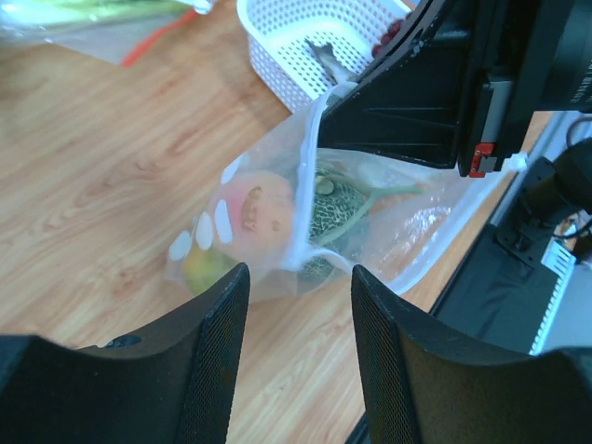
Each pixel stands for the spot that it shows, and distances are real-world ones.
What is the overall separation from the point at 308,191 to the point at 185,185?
11.50 inches

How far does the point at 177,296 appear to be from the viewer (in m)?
0.38

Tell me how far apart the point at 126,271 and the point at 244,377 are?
163 mm

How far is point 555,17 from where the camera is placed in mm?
121

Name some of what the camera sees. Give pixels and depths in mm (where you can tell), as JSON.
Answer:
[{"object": "yellow fruit", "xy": [205, 269]}, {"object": "grey-green bumpy ball", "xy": [335, 212], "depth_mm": 232}]

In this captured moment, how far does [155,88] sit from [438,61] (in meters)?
0.42

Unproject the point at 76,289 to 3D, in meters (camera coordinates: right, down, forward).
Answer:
(-0.217, 0.067, 0.360)

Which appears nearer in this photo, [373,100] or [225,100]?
[373,100]

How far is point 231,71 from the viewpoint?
517 mm

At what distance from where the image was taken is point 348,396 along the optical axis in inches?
14.59

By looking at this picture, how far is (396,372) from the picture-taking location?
8.0cm

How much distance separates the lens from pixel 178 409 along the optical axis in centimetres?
6.6

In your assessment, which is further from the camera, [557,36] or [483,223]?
[483,223]

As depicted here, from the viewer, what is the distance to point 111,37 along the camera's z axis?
424 millimetres

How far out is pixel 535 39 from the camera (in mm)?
126

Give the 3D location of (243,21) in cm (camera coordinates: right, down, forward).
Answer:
(-6.4, -24.2, 43.9)

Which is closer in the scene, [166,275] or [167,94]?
[166,275]

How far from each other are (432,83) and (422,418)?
148 millimetres
